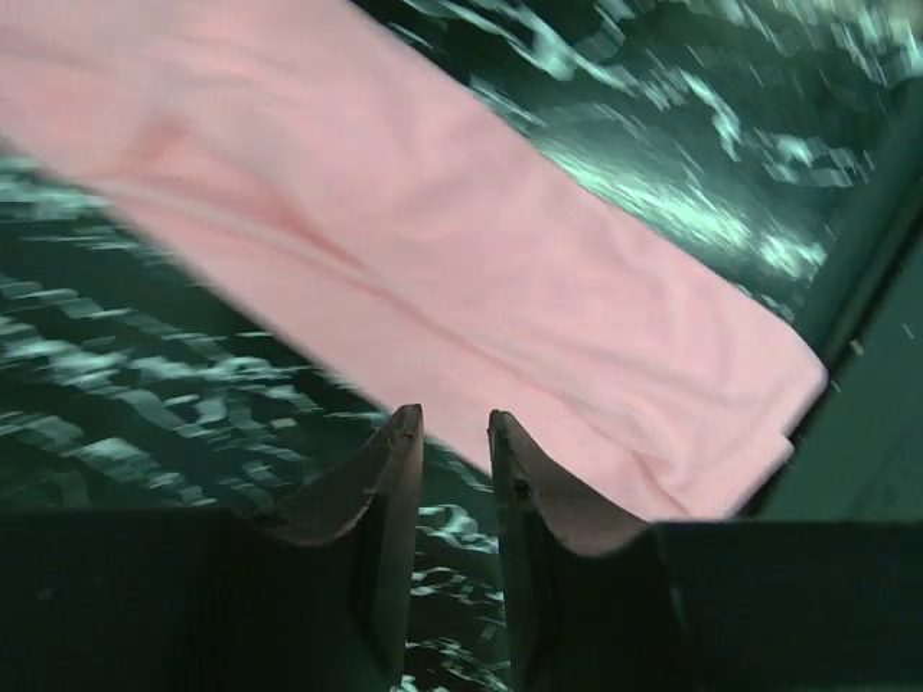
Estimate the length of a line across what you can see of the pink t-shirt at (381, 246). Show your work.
Actual size ≈ 17.2 cm
Edge pixels: (306, 355), (480, 104)
Size in pixels = √((480 - 306)² + (355 - 104)²) = 305 px
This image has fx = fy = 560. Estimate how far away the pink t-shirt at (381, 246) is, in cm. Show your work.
Depth = focal length × actual size / size in pixels = 560 × 17.2 / 305 = 31.6 cm
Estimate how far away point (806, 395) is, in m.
0.328
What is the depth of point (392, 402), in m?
0.340
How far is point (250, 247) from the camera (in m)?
0.317
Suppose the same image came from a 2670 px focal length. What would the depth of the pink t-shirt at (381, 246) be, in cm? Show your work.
Depth = focal length × actual size / size in pixels = 2670 × 17.2 / 305 = 150.6 cm
